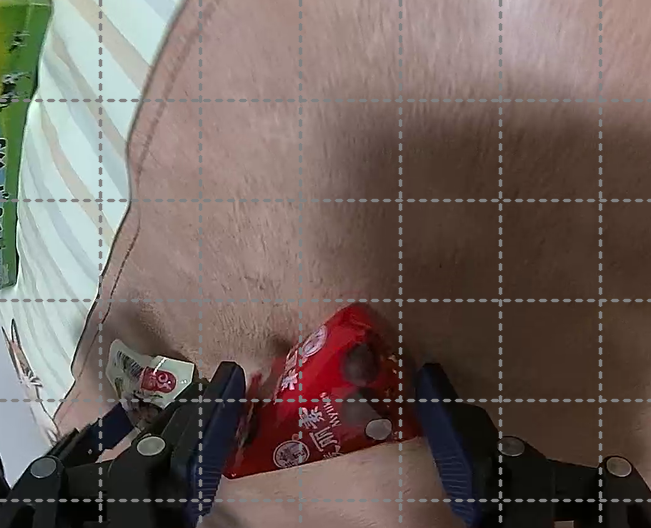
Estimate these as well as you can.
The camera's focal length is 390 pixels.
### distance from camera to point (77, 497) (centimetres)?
Roughly 6.2 centimetres

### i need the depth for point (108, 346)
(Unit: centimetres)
Roughly 21.4 centimetres

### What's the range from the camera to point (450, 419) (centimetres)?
Roughly 9.0 centimetres

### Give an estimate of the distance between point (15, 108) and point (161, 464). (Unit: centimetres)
Roughly 26.2 centimetres

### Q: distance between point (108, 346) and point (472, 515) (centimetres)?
Roughly 22.5 centimetres

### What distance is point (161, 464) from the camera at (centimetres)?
Roughly 7.3 centimetres

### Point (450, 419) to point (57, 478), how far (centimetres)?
Roughly 9.7 centimetres

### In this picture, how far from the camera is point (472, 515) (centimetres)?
Roughly 6.5 centimetres

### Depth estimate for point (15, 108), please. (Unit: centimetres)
Roughly 18.8 centimetres

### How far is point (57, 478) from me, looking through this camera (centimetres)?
Roughly 6.1 centimetres

